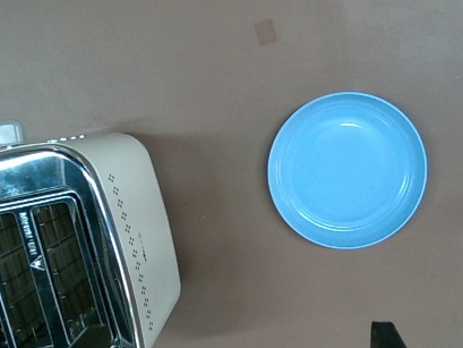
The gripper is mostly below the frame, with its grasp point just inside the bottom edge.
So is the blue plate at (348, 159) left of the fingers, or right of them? Right.
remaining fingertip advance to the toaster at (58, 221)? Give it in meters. 0.25 meters.
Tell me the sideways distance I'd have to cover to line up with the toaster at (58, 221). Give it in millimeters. Left: 192 millimeters.
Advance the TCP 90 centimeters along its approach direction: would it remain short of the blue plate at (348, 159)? Nope.
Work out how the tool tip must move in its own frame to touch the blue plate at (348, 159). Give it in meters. Right: 0.11 meters, then up: 0.04 meters, then forward: 0.40 meters.
